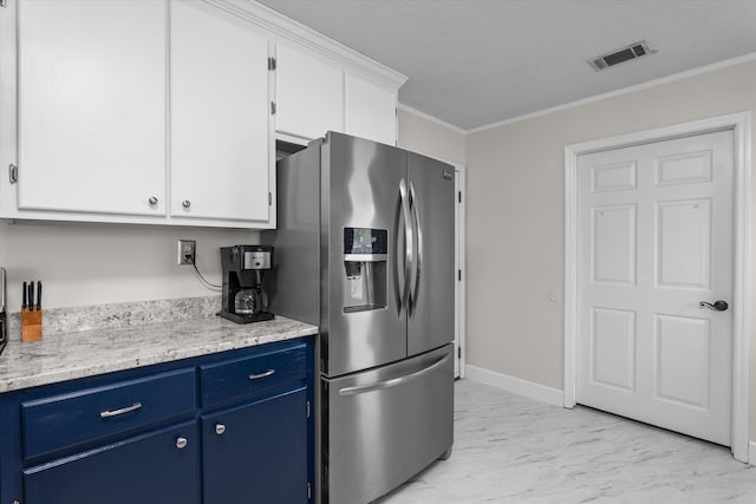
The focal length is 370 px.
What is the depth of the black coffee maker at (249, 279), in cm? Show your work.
Edges: (246, 244), (246, 323)
True span ≈ 40.3 cm
Span in pixels = 323 - 244 = 79 px
Depth = focal length * true span / span in pixels = 370 * 40.3 / 79 = 188.7 cm
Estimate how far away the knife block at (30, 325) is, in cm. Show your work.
Edges: (28, 309), (28, 342)
True span ≈ 13.5 cm
Span in pixels = 342 - 309 = 33 px
Depth = focal length * true span / span in pixels = 370 * 13.5 / 33 = 151.4 cm
